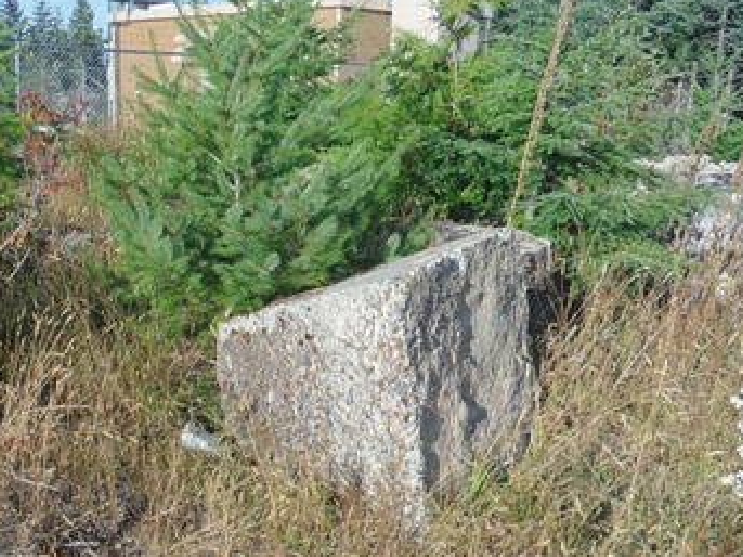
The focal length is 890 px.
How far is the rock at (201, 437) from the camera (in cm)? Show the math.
Opposite edges: (181, 430), (220, 452)
Actual span: about 16.4 cm
Span in pixels = sqrt((220 - 181)^2 + (452 - 430)^2) = 45 px
Distance from the camera = focal length * actual span / span in pixels = 890 * 16.4 / 45 = 324.4 cm
